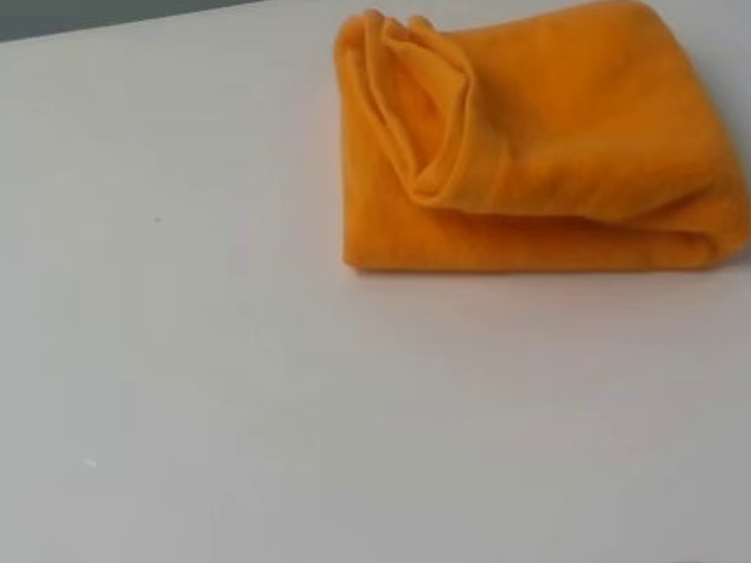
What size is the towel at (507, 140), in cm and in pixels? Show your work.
True size ≈ 17.4 cm
Endpoints: (343, 148), (725, 131)
Apparent size = sqrt((725 - 343)^2 + (148 - 131)^2) = 382 px
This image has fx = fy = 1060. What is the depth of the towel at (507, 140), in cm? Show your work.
Depth = focal length * true size / apparent size = 1060 * 17.4 / 382 = 48.3 cm
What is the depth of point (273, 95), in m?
0.611
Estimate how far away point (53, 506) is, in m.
0.433
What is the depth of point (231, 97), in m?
0.611
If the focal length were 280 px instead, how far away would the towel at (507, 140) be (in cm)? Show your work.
Depth = focal length * true size / apparent size = 280 * 17.4 / 382 = 12.8 cm
